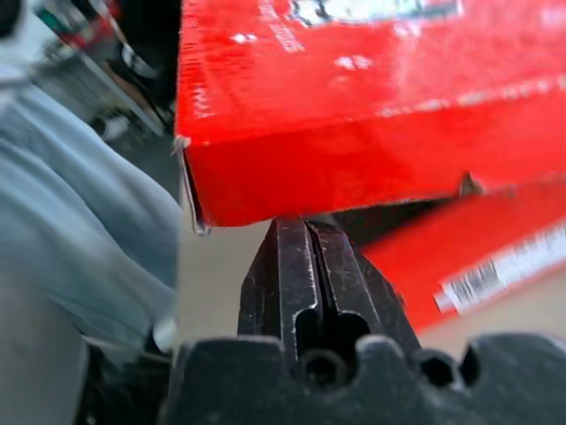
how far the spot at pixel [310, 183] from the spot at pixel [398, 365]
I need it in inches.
2.3 in
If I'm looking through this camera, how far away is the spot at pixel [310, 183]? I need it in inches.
4.0 in
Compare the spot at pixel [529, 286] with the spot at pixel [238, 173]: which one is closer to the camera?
The spot at pixel [238, 173]
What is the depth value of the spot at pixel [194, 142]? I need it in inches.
3.6 in
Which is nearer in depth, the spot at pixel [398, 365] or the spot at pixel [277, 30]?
The spot at pixel [398, 365]
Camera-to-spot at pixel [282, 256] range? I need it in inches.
2.9 in
